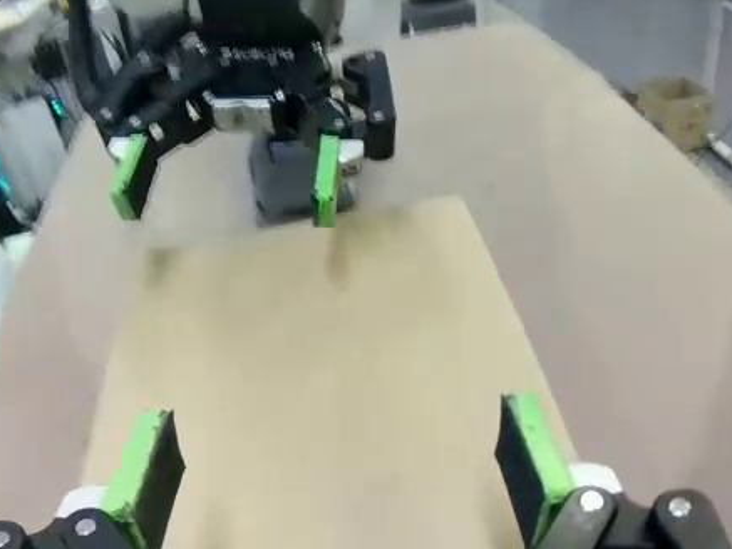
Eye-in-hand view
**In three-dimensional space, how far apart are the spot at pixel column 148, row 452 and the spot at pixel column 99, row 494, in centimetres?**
1.5 centimetres

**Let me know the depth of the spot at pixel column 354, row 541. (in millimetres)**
189 millimetres

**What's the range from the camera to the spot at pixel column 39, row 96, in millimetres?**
1903 millimetres

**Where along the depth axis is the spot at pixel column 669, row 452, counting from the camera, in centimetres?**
28.6 centimetres

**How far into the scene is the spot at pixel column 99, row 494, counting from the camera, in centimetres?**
10.7 centimetres

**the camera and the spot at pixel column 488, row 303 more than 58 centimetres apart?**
no

